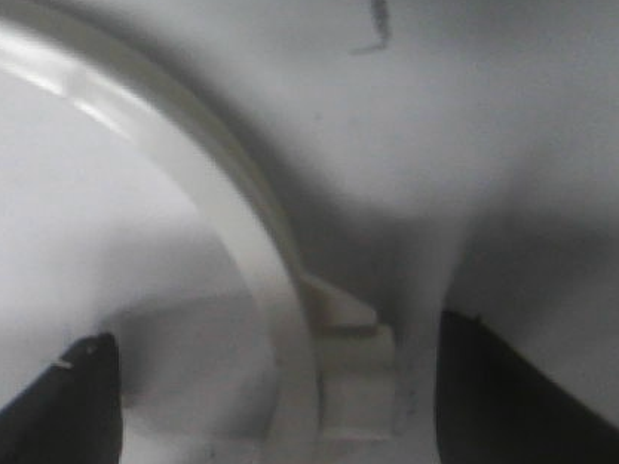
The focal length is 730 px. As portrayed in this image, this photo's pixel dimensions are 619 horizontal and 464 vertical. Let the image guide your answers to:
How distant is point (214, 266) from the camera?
12.4 centimetres

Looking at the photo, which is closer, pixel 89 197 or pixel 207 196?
pixel 207 196

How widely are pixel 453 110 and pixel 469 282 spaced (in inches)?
1.17

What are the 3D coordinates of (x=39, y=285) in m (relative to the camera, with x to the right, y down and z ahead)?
(-0.046, 0.009, 0.124)

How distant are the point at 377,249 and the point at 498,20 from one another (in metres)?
0.04

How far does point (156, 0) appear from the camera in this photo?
10.8cm

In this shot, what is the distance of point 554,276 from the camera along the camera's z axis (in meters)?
0.13

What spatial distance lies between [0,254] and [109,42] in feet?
0.14

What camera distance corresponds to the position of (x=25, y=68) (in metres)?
0.09

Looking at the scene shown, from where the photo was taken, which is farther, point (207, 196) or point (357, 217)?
point (357, 217)

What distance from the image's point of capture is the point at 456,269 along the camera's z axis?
12.5cm

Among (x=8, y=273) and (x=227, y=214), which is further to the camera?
(x=8, y=273)

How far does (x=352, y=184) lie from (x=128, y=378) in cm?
5.3

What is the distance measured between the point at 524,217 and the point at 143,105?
6.5cm

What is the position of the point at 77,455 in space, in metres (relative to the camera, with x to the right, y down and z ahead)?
(-0.030, 0.028, 0.094)

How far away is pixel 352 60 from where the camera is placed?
0.11 m

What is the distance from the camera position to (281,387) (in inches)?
4.45

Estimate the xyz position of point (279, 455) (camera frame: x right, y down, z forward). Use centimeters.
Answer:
(-0.5, 3.6, 11.9)

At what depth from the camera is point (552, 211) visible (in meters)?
0.12

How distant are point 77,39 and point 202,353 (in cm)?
5.9

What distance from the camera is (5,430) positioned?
0.09 meters
